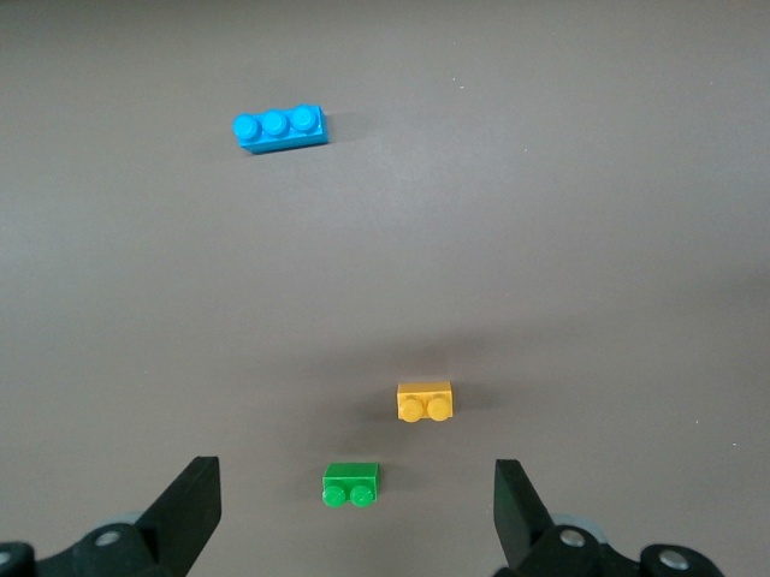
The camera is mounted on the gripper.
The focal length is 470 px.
### Shifting the blue brick @ (297, 126) which way, left or right in the camera view, would widen the horizontal gap between it and the yellow block @ (421, 399)?
left

### If this photo is mirrored horizontally, which side of the yellow block @ (421, 399) will the blue brick @ (297, 126) be on, right or left?
right

